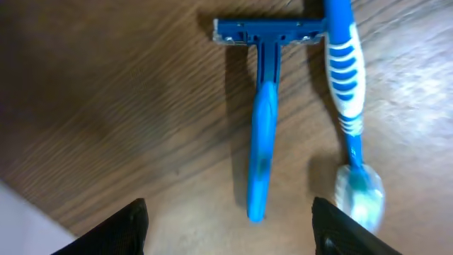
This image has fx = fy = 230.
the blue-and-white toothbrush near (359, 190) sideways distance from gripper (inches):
right: 3
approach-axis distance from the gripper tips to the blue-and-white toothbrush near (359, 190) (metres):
0.02
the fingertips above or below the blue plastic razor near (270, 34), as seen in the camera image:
below
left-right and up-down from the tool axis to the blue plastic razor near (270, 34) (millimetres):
right: 19 / up: 66
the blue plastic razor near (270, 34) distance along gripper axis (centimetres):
3
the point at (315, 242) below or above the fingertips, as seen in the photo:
below
